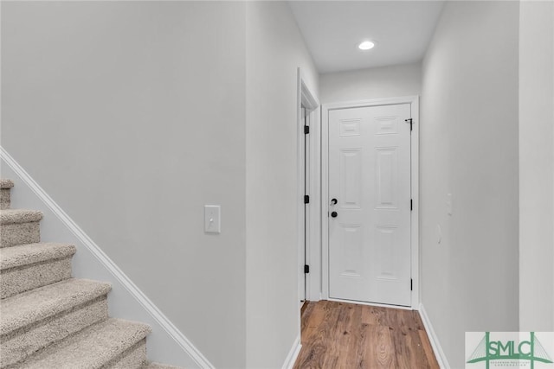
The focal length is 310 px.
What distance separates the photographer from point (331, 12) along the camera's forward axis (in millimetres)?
2172

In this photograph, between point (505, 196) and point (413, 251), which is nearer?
point (505, 196)

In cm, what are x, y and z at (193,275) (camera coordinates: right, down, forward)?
(-40, 44, 150)

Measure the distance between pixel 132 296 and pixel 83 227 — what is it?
0.48 metres

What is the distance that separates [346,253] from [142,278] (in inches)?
84.3

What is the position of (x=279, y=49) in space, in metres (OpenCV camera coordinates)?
(0.01, -0.82, 1.89)

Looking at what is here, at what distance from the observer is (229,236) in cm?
142

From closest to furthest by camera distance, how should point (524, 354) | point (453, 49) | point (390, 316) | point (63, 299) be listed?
1. point (524, 354)
2. point (63, 299)
3. point (453, 49)
4. point (390, 316)

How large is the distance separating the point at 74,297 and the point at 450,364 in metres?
2.07

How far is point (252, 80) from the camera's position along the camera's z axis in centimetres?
146

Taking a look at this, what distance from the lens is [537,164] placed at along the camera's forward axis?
3.29ft

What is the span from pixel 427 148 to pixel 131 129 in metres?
2.28

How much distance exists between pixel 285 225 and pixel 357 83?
6.20ft

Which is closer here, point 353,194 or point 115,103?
point 115,103

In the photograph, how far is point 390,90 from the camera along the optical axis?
10.0ft

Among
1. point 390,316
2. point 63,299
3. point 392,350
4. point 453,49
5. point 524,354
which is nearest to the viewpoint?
point 524,354

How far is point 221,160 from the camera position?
1.42 metres

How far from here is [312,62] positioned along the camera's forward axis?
9.61 feet

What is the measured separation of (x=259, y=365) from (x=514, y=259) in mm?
1215

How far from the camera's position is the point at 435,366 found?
2.05m

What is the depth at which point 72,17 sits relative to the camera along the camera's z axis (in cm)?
174

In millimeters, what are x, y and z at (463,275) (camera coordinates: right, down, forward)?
(955, 465, 1595)

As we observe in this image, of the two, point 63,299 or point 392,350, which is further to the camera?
point 392,350
